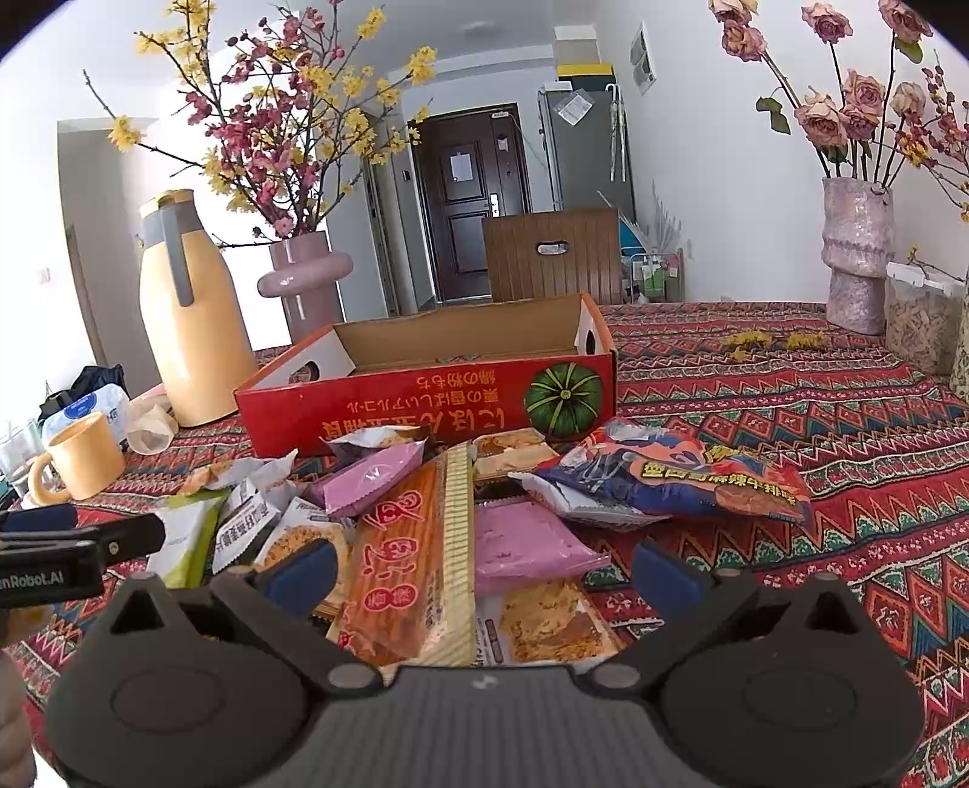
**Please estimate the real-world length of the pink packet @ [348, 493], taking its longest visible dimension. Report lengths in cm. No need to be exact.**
Estimated 7 cm.

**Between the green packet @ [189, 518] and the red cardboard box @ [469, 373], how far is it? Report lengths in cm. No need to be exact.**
Somewhere around 22 cm.

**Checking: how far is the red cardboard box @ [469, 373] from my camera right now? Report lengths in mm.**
324 mm, roughly.

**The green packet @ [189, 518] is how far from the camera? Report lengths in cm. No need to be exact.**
About 25 cm.

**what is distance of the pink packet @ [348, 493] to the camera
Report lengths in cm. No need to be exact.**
24 cm, roughly.

